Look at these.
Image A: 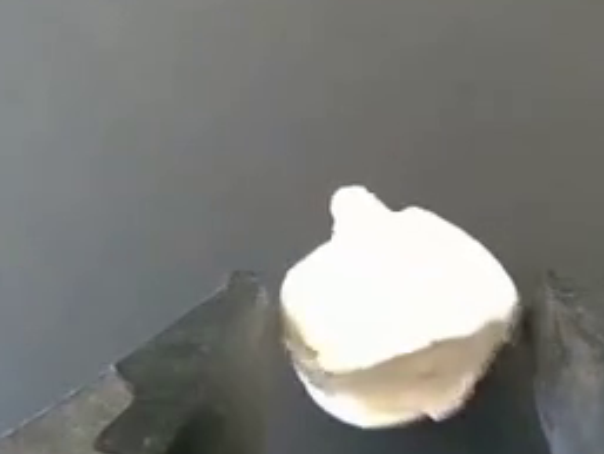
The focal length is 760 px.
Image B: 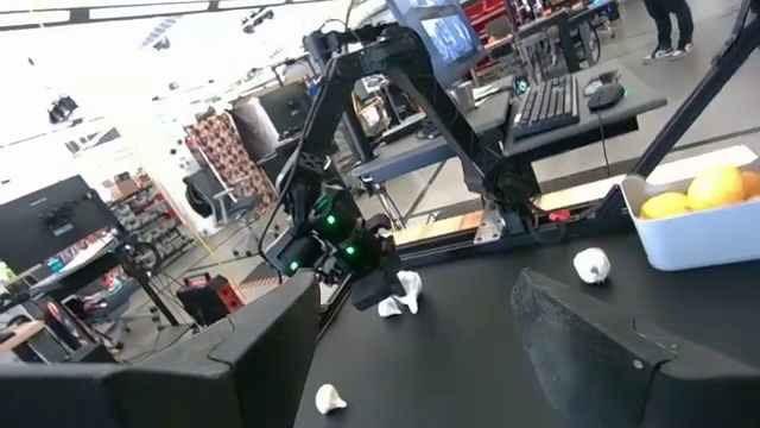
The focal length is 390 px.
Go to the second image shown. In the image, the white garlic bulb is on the right.
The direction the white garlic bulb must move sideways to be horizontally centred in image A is left.
